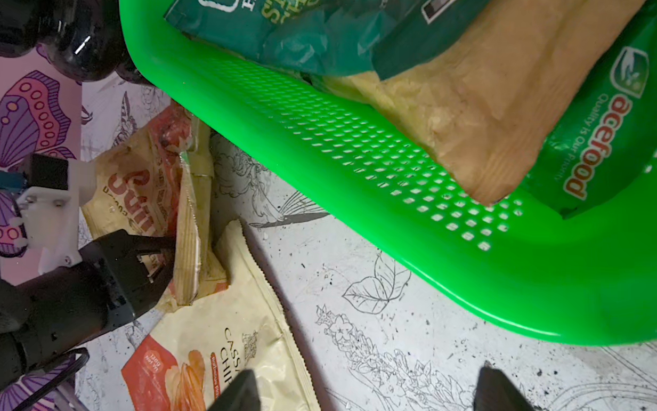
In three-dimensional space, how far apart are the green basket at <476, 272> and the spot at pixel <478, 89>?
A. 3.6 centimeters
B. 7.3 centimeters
B. 7.3 centimeters
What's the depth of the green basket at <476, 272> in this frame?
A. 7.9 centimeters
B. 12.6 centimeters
B. 12.6 centimeters
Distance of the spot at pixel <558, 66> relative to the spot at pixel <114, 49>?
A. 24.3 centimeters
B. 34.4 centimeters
B. 34.4 centimeters
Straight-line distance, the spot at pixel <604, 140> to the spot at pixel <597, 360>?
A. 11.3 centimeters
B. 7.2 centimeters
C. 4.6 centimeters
A. 11.3 centimeters
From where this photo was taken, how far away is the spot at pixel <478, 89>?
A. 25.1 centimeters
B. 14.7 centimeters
B. 14.7 centimeters
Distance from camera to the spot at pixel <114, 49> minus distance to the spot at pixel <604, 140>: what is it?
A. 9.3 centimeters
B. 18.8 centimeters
B. 18.8 centimeters
